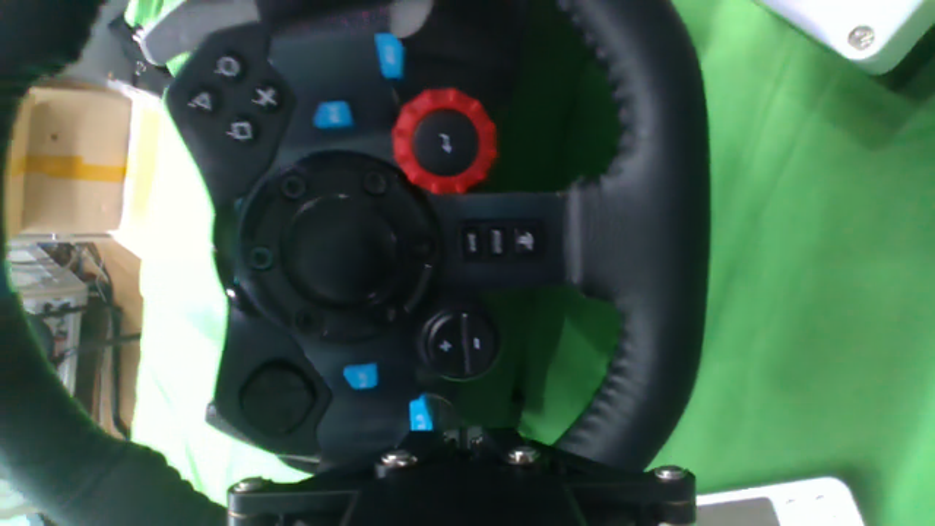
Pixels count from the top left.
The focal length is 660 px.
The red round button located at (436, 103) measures 0.03 m across.
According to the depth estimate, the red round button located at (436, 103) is 0.22 m from the camera.
